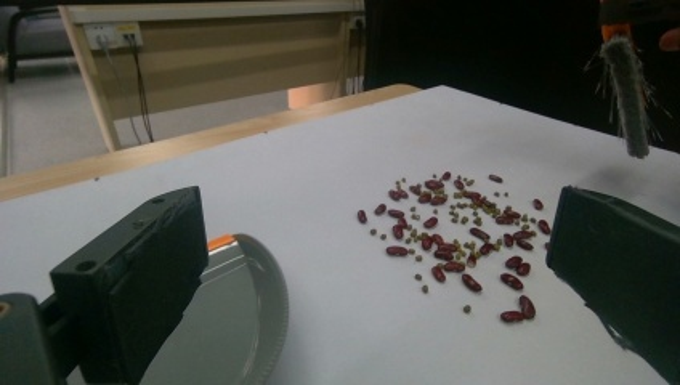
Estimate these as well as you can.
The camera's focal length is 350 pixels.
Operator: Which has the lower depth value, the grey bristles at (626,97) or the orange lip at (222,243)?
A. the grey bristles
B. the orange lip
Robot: B.
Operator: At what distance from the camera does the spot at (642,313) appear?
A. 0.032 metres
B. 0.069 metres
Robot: B.
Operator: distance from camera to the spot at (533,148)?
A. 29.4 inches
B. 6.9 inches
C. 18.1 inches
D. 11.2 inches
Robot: C.
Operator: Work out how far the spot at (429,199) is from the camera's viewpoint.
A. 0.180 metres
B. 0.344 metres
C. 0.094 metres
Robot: B.
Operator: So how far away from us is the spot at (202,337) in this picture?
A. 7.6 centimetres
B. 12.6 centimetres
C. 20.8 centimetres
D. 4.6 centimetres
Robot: C.
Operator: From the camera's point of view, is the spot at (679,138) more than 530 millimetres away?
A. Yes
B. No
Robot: A.
